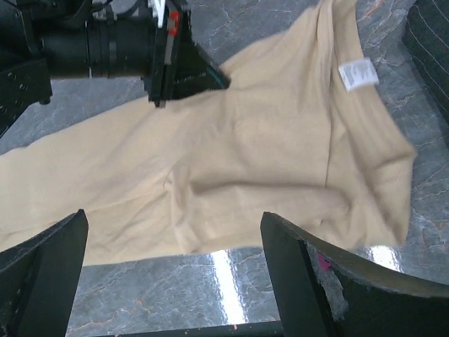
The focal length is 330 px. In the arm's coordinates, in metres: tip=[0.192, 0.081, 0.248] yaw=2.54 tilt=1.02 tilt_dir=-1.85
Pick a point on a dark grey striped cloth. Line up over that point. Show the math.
Dark grey striped cloth: at (425, 38)
Spot straight below the gripper: (273, 207)
Error right in the picture ≈ 0.139 m
Error up in the picture ≈ 0.147 m
Picture right, in the arm's axes = (cos(yaw), sin(yaw)) = (cos(2.54), sin(2.54)) = (-0.824, 0.566)
Picture up, in the arm's axes = (-sin(yaw), cos(yaw)) = (-0.566, -0.824)
Move = error right × picture right + error up × picture up = 0.139 × (-0.824, 0.566) + 0.147 × (-0.566, -0.824) = (-0.198, -0.042) m
New position = tip + move = (0.192, 0.081) + (-0.198, -0.042) = (-0.006, 0.039) m
Distance to move = √((-0.198)² + (-0.042)²) = 0.202 m
Lined up before moving (within 0.02 m)? 0.202 ≥ 0.02, so no
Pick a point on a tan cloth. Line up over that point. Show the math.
Tan cloth: at (183, 177)
Spot straight below the gripper: (273, 207)
Error right in the picture ≈ -0.107 m
Error up in the picture ≈ 0.036 m
Picture right, in the arm's axes = (cos(yaw), sin(yaw)) = (cos(2.54), sin(2.54)) = (-0.824, 0.566)
Picture up, in the arm's axes = (-sin(yaw), cos(yaw)) = (-0.566, -0.824)
Move = error right × picture right + error up × picture up = -0.107 × (-0.824, 0.566) + 0.036 × (-0.566, -0.824) = (0.068, -0.090) m
New position = tip + move = (0.192, 0.081) + (0.068, -0.090) = (0.260, -0.009) m
Distance to move = √(0.068² + (-0.090)²) = 0.113 m
Lined up before moving (within 0.02 m)? 0.113 ≥ 0.02, so no
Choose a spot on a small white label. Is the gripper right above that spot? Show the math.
Small white label: at (358, 73)
Spot straight below the gripper: (273, 207)
Error right in the picture ≈ 0.089 m
Error up in the picture ≈ 0.134 m
Picture right, in the arm's axes = (cos(yaw), sin(yaw)) = (cos(2.54), sin(2.54)) = (-0.824, 0.566)
Picture up, in the arm's axes = (-sin(yaw), cos(yaw)) = (-0.566, -0.824)
Move = error right × picture right + error up × picture up = 0.089 × (-0.824, 0.566) + 0.134 × (-0.566, -0.824) = (-0.149, -0.060) m
New position = tip + move = (0.192, 0.081) + (-0.149, -0.060) = (0.043, 0.021) m
Distance to move = √((-0.149)² + (-0.060)²) = 0.161 m
Lined up (within 0.02 m)? 0.161 ≥ 0.02, so no
